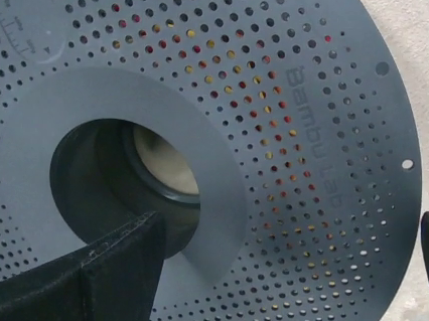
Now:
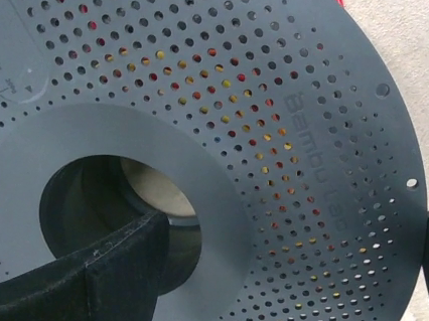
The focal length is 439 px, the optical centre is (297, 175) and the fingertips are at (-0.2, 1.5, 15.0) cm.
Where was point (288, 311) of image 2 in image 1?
[280, 286]
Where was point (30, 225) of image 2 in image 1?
[41, 184]
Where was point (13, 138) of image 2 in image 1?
[30, 97]
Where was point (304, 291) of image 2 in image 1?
[296, 267]
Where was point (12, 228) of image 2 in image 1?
[24, 185]
